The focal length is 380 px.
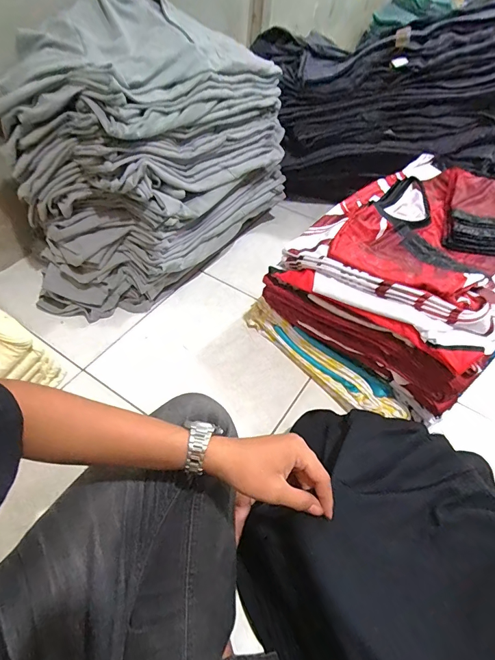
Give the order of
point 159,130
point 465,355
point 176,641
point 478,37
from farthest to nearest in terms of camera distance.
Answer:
point 478,37
point 159,130
point 465,355
point 176,641

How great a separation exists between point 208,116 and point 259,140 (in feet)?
0.564

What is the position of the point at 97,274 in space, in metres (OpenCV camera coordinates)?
(-0.311, -0.114, 0.776)

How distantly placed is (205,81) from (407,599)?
84.8 cm

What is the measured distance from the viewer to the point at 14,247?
82.9 centimetres

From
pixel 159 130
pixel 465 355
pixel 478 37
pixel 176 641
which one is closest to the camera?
pixel 176 641

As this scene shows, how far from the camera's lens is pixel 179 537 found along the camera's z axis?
17.20 inches

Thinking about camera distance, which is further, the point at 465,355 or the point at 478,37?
the point at 478,37

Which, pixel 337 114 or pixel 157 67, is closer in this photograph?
pixel 157 67

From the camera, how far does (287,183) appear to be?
3.535 feet

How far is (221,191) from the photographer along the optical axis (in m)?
0.857

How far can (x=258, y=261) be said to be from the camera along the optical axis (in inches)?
42.15

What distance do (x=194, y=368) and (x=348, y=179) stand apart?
69.1 centimetres

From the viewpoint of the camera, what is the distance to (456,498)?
1.555 ft

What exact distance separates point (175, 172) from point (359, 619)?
30.27 inches

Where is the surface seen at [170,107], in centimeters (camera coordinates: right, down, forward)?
(-13.3, -37.9, 66.2)

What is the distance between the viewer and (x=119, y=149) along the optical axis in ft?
1.987

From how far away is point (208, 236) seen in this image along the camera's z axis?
2.901 feet

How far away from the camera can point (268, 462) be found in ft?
1.290

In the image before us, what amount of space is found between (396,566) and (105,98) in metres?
0.742

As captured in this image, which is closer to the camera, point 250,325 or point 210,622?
point 210,622

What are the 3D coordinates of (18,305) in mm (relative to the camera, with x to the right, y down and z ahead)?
(-515, -55, 828)

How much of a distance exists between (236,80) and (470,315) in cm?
61.1
